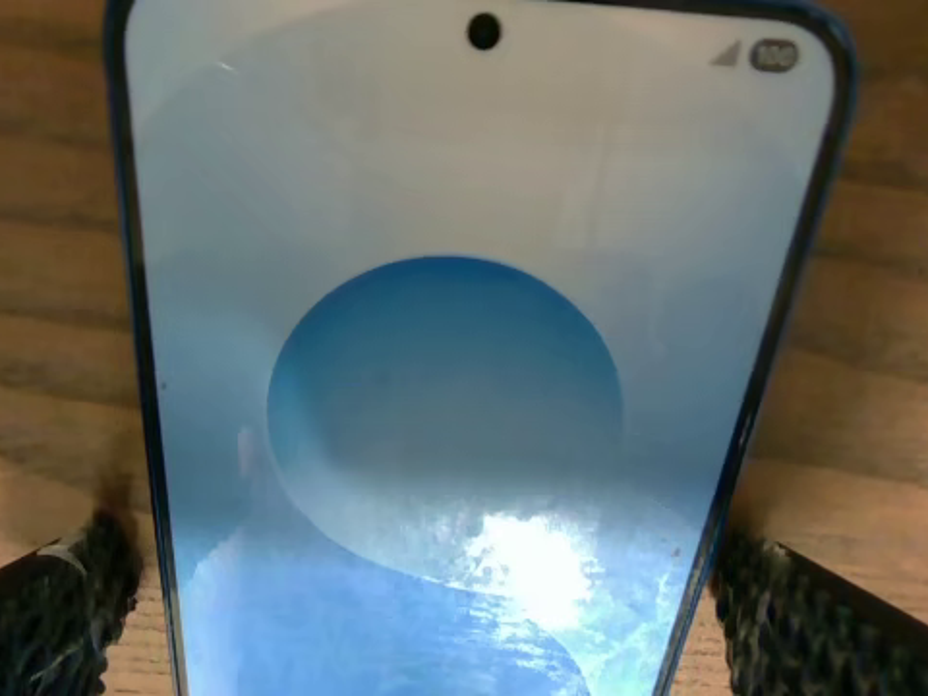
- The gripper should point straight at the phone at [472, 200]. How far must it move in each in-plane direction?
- 6 millimeters to the right and 57 millimeters up, roughly.
